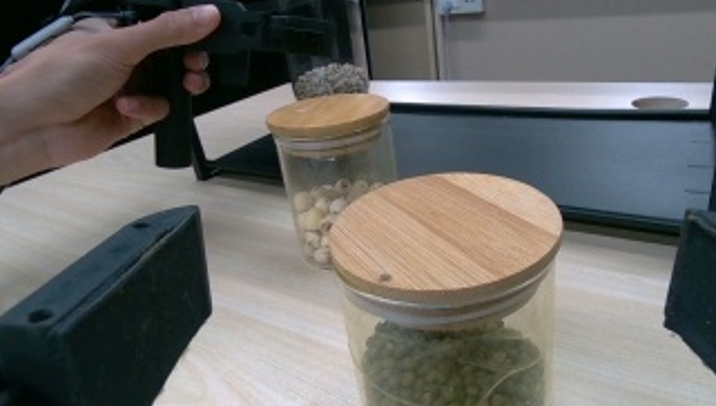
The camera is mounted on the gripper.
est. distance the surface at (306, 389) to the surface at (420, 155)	27.1 cm
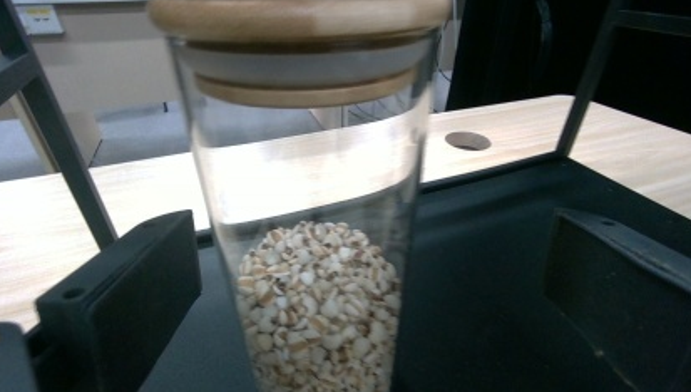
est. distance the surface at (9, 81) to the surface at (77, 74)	162.7 cm
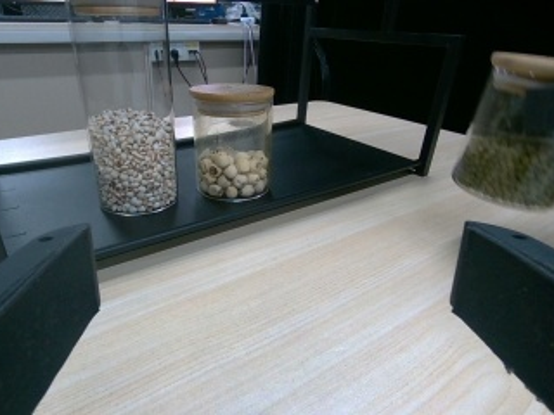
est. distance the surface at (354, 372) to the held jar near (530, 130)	18.6 cm
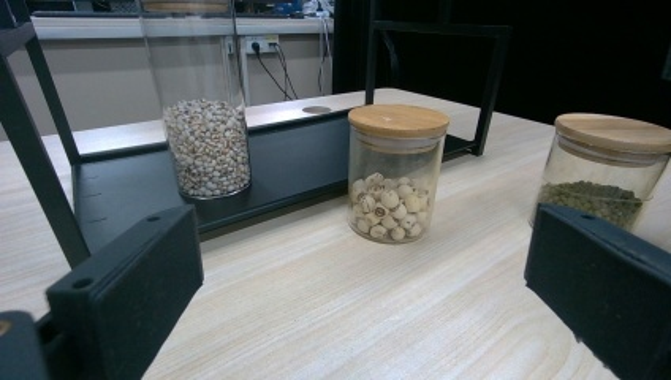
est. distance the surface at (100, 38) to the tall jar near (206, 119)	171.2 cm
